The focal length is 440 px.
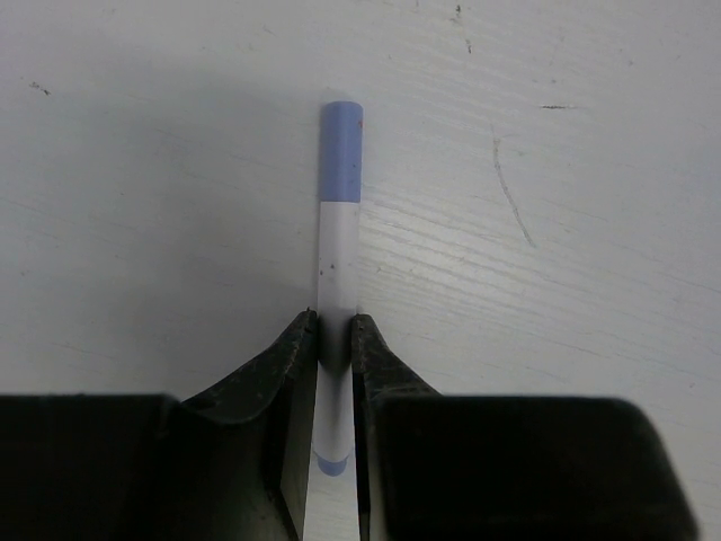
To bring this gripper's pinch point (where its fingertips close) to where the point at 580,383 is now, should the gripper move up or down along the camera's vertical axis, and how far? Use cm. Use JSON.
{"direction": "down", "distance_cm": 2.4}

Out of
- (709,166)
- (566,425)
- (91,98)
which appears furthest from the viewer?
(709,166)

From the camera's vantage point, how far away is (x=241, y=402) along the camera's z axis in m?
0.076

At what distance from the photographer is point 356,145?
0.460 feet

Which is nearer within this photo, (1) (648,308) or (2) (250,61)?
(2) (250,61)

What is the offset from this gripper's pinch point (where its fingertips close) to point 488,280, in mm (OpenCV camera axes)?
(53, -15, 6)

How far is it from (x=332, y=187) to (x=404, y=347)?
0.198ft

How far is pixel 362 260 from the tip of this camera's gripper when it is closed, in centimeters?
2.3

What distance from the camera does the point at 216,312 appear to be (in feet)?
0.483

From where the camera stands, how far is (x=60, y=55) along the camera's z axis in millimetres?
132

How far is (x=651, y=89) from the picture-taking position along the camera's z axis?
0.151 meters

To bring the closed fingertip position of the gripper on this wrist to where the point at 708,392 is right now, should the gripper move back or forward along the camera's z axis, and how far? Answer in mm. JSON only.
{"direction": "forward", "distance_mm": 20}

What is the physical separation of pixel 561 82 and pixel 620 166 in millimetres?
36

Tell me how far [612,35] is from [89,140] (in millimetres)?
174

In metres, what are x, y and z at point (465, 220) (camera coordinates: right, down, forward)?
(0.039, -0.019, 0.151)

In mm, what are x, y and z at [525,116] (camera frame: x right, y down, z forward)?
(59, -53, 149)

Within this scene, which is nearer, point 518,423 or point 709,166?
point 518,423

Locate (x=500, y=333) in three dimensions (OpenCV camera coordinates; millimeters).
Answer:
(53, 21, 158)

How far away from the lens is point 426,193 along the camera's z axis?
14.9 centimetres

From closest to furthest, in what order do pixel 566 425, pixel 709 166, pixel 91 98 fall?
pixel 566 425 < pixel 91 98 < pixel 709 166

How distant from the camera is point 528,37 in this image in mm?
145

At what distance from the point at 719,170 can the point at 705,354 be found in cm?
6.9

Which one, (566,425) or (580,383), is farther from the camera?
(580,383)

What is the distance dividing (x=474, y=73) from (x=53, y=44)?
0.131 meters

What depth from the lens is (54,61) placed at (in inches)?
5.21

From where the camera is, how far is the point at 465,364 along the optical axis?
0.158 meters

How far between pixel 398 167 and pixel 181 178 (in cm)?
7.0
